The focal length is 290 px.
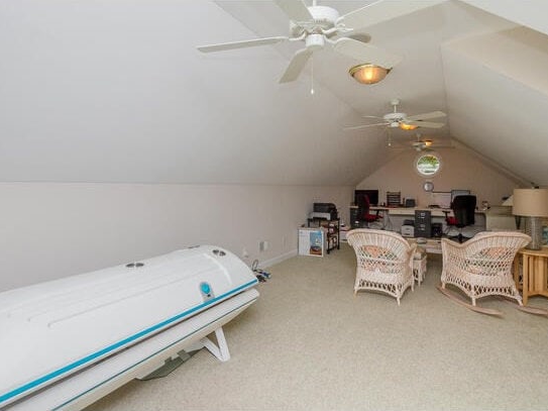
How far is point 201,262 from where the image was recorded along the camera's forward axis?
91.5 inches

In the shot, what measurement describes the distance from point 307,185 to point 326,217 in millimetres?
798

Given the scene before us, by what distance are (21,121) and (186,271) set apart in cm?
143

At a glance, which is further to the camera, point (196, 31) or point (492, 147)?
point (492, 147)

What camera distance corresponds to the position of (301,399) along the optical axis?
1874mm

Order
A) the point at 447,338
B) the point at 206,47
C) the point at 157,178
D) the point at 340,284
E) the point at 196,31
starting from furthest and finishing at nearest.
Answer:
the point at 340,284, the point at 157,178, the point at 447,338, the point at 196,31, the point at 206,47

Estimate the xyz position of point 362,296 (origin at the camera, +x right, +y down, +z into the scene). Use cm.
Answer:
(109, 112, 361)

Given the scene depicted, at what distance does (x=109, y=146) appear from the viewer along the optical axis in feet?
7.94

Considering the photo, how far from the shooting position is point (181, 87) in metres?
2.34

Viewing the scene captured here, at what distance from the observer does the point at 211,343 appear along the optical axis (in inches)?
93.6

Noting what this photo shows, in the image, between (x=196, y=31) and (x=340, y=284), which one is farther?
(x=340, y=284)

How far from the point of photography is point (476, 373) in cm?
210

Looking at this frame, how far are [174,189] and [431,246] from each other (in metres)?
3.77

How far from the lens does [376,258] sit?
342 centimetres

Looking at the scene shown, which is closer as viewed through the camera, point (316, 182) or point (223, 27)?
point (223, 27)

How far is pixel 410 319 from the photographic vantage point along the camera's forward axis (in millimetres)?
2966

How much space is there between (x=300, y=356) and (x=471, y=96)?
312 centimetres

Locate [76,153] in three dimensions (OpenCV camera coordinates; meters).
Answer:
(-1.56, -0.41, 2.30)

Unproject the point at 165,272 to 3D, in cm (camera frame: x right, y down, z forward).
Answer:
(-77, 47, 207)

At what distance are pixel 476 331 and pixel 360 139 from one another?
3903mm

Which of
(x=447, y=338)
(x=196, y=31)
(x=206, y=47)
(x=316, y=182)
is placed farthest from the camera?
(x=316, y=182)

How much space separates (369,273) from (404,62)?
7.53ft

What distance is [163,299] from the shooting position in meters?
1.82
